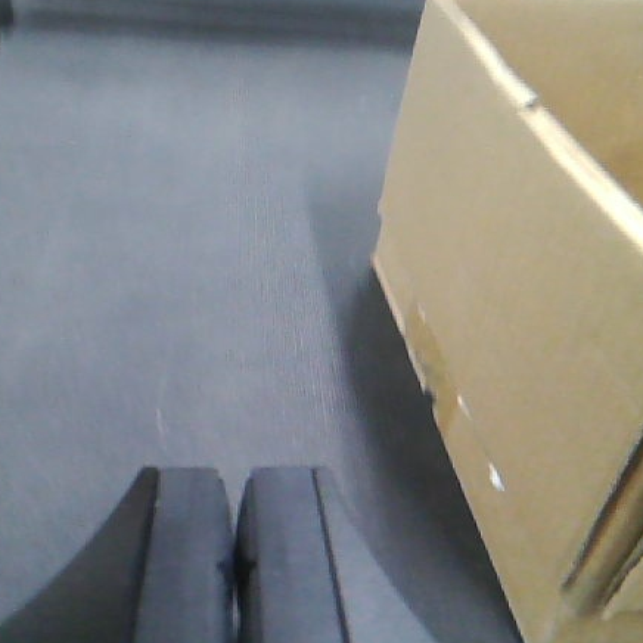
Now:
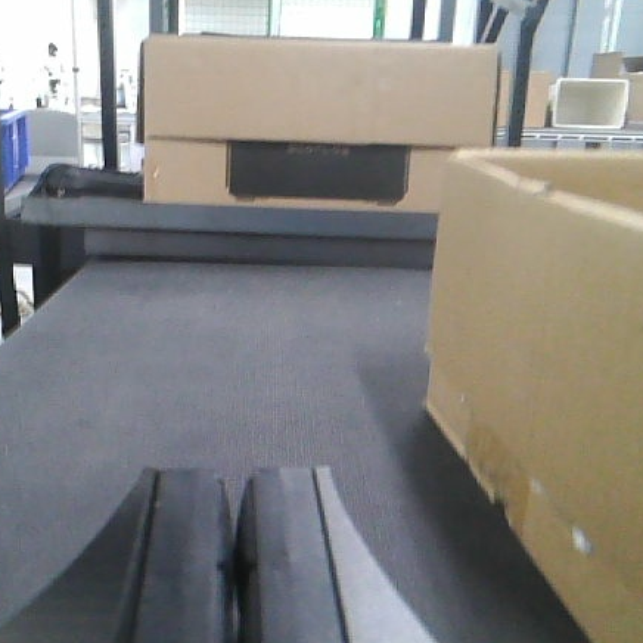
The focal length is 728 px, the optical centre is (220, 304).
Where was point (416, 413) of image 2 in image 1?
[363, 270]
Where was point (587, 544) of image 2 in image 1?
[501, 486]
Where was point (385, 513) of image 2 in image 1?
[318, 403]
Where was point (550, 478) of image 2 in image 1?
[478, 406]
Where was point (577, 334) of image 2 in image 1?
[530, 297]
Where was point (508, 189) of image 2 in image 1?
[488, 88]
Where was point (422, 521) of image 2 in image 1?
[352, 412]
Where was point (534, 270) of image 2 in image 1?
[499, 200]
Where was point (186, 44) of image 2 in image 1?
out of view
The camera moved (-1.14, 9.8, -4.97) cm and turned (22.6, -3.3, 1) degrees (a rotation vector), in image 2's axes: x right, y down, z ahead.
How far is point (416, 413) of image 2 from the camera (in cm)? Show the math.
Match in image 1: (363, 270)
Lens distortion: small
Corrected for the turn = (363, 270) rotated by (-22.6, 3.3, -1) degrees = (420, 566)
Disparity in y = 566 − 413 = 153 px
Pixels from centre = 566 − 304 = 262 px
Depth = (focal length × move down − pixels from centre × move ahead) / disparity = (728 × 9.8 − 262 × (-4.97)) / 153 = (7134.4 − (-1302.14)) / 153 = 8436.54 / 153 = 55.1 cm
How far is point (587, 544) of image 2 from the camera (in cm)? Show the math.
Match in image 1: (501, 486)
Lens distortion: small
Corrected for the turn = (501, 486) rotated by (-22.6, 3.3, -1) degrees = (623, 850)
Disparity in y = 850 − 544 = 306 px
Pixels from centre = 850 − 304 = 546 px
Depth = (focal length × move down − pixels from centre × move ahead) / disparity = (728 × 9.8 − 546 × (-4.97)) / 306 = (7134.4 − (-2713.62)) / 306 = 9848.02 / 306 = 32.2 cm
